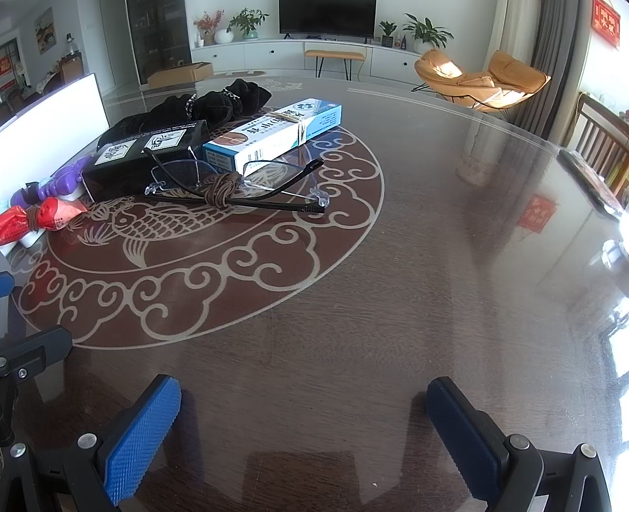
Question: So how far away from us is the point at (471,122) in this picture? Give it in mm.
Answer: 355 millimetres

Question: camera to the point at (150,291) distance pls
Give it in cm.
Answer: 13.5 centimetres

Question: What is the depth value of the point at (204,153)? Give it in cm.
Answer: 20.1 centimetres

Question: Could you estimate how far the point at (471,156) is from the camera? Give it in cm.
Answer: 26.5 centimetres

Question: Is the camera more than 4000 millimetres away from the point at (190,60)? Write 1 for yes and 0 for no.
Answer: 0

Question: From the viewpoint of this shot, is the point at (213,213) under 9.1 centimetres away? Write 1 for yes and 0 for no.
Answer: 0

